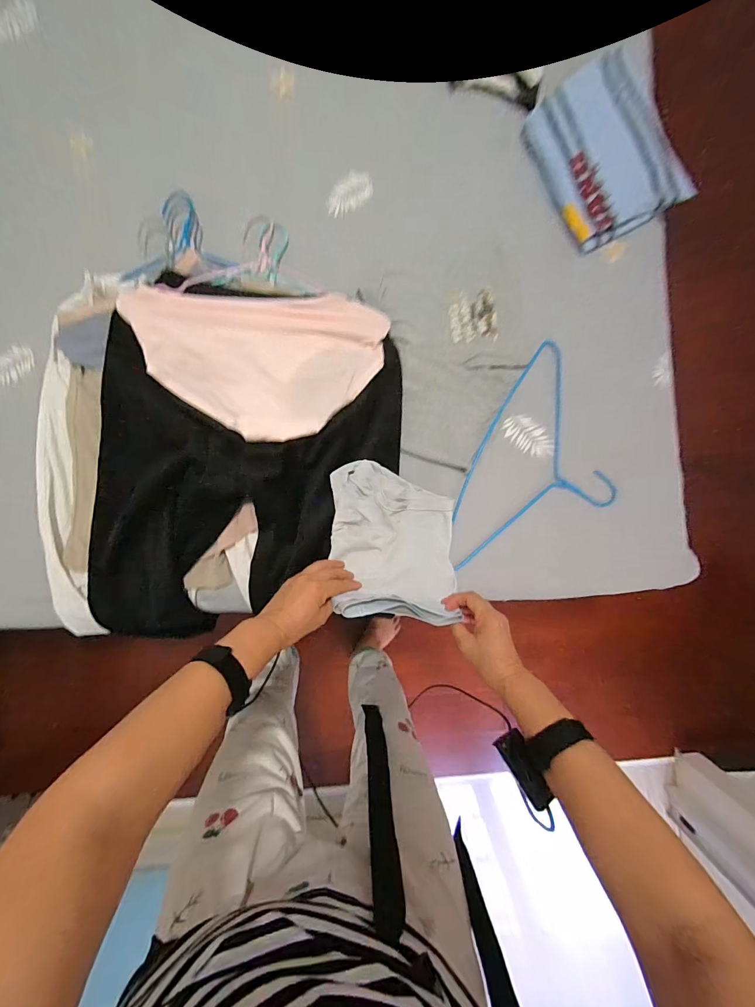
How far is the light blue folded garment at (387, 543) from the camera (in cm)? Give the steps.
Edge pixels: (369, 461), (369, 616)
Real span ≈ 22.0 cm
Span in pixels = 616 - 461 = 155 px
Focal length ≈ 380 px
Distance from the camera = focal length · real span / span in pixels = 380 · 22.0 / 155 = 53.9 cm
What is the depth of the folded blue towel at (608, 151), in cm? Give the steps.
Edge pixels: (563, 80), (643, 225)
Real span ≈ 27.4 cm
Span in pixels = √((643 - 563)² + (225 - 80)²) = 166 px
Distance from the camera = focal length · real span / span in pixels = 380 · 27.4 / 166 = 62.7 cm
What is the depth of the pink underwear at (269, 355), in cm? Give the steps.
Edge pixels: (115, 310), (390, 324)
Real span ≈ 43.2 cm
Span in pixels = √((390 - 115)² + (324 - 310)²) = 275 px
Distance from the camera = focal length · real span / span in pixels = 380 · 43.2 / 275 = 59.7 cm
